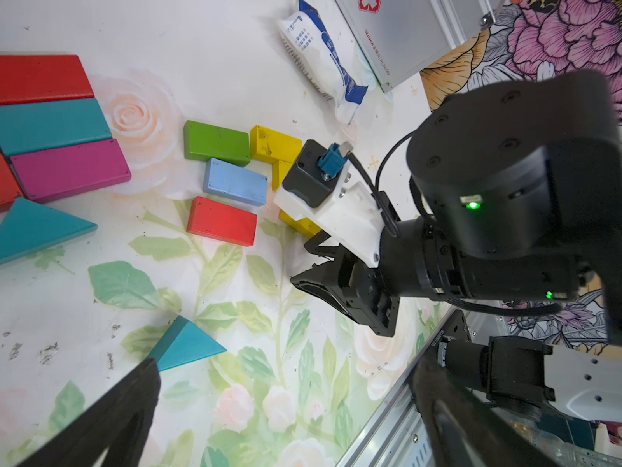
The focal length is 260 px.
I can touch the teal triangle with my fingertips by moving fifteen centimetres to the left, one centimetre up and seven centimetres forward.
